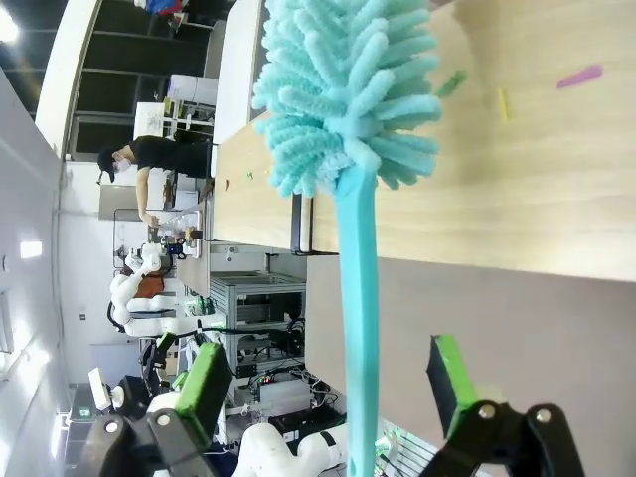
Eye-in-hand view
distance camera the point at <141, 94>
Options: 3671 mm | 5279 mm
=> 5279 mm
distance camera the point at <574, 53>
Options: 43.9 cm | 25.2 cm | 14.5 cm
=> 14.5 cm
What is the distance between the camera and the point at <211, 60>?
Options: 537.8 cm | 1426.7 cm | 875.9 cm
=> 537.8 cm
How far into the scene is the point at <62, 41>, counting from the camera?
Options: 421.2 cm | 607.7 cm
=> 421.2 cm
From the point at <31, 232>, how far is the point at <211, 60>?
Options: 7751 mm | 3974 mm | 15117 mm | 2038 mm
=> 3974 mm
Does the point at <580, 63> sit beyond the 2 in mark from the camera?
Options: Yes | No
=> Yes
